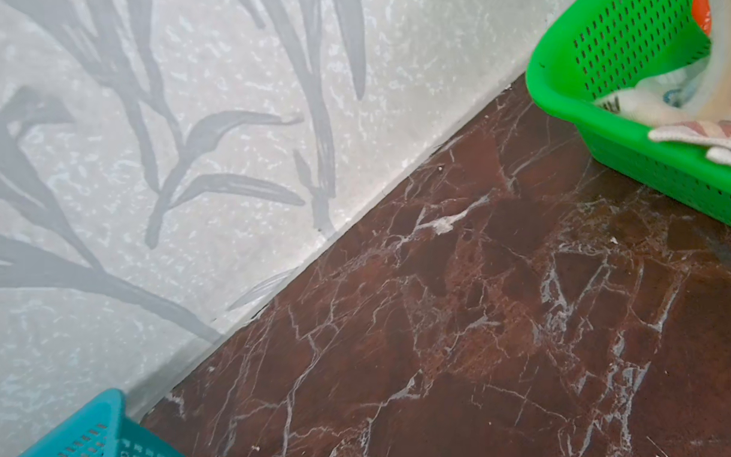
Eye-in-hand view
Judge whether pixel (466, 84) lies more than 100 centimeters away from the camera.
No
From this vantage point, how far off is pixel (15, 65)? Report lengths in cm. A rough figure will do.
38 centimeters
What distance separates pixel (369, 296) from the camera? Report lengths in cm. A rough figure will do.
42 centimeters
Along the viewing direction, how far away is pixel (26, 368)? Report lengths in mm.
510 millimeters
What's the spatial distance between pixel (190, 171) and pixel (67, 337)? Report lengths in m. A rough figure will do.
0.24 meters
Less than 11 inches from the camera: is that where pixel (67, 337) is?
No
